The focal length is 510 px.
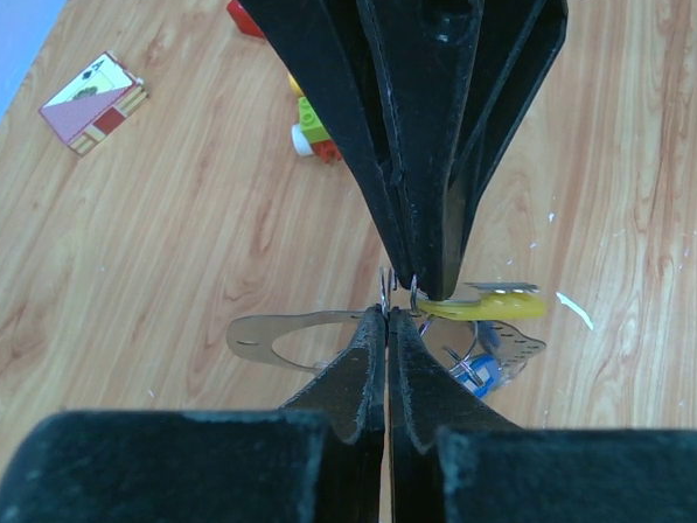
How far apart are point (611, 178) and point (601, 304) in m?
0.10

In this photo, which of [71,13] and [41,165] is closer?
[41,165]

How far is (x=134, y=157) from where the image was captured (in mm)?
494

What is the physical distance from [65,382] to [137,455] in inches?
18.18

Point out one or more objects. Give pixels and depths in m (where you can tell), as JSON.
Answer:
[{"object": "table", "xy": [158, 244], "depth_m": 0.452}, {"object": "yellow-tagged key", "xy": [485, 308], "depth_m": 0.146}, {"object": "keyring", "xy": [262, 340]}]

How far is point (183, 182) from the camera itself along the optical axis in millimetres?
467

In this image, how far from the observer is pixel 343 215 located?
41.1 cm

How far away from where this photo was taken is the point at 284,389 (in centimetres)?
37.7

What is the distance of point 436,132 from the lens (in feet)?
0.30

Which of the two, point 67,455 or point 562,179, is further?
point 562,179

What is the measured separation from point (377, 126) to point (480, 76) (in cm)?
2.6

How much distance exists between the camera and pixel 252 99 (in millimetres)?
478

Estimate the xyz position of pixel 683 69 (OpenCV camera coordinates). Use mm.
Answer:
(263, -151, 370)

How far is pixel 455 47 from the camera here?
3.08 inches

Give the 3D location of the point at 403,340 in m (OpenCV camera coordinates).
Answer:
(0.013, 0.018, 0.116)

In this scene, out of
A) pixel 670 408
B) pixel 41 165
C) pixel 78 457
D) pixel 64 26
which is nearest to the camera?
pixel 78 457

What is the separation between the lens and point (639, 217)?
34.5cm

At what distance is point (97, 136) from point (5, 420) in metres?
0.27
